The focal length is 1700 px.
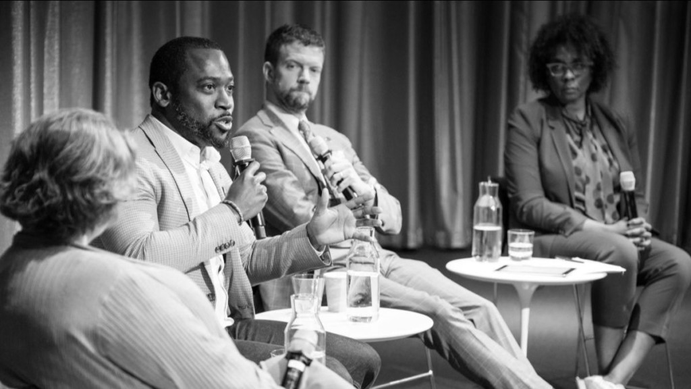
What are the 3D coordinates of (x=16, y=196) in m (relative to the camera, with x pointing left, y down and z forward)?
(0.46, 0.00, 2.39)

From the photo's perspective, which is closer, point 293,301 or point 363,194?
point 293,301

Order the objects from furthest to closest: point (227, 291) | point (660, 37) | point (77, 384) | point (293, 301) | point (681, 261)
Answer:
point (660, 37) → point (681, 261) → point (227, 291) → point (293, 301) → point (77, 384)

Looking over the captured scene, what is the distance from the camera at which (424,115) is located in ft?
38.4

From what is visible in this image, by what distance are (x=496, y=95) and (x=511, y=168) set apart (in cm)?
420

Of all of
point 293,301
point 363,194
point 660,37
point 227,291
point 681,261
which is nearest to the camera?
point 293,301

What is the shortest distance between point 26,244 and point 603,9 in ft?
31.2

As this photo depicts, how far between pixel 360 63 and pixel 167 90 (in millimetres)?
6831

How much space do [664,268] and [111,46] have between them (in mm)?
3687

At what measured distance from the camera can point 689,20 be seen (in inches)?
445

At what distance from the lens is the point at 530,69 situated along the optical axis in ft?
26.3

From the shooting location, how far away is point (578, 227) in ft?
22.9

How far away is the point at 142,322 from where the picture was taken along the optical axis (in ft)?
7.38

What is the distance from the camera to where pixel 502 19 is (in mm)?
11375

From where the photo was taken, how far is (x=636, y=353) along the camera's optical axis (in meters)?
6.46

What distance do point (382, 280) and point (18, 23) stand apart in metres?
2.55

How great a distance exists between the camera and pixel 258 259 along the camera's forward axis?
15.4 feet

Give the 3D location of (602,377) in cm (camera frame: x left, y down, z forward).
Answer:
(-95, 68, 627)

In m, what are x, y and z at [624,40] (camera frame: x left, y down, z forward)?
(-1.90, -1.05, 11.55)

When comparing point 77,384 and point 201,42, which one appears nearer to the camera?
point 77,384

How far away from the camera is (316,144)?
545cm

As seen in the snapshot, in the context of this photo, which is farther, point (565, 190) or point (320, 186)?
point (565, 190)

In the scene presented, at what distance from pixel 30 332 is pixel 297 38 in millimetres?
4276
